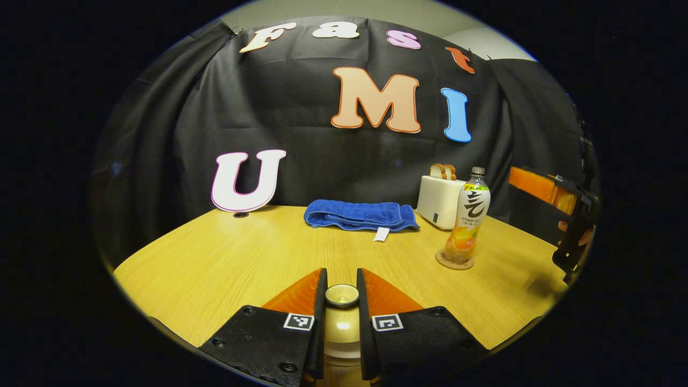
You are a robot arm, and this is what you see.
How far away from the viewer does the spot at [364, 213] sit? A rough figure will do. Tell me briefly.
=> 53 cm from the camera.
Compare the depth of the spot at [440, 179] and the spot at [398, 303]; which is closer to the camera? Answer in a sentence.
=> The spot at [398, 303] sits closer.
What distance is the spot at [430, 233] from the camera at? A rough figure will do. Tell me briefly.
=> About 45 cm from the camera.
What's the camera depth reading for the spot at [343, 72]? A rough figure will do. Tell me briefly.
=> Approximately 52 cm.
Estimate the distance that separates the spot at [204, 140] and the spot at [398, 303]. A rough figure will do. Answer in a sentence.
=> The distance is about 90 cm.
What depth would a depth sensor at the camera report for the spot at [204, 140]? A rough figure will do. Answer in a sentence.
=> It's 55 cm away.
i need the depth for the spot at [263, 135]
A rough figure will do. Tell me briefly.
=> Close to 67 cm.
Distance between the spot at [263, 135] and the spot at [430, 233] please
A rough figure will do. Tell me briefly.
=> approx 78 cm
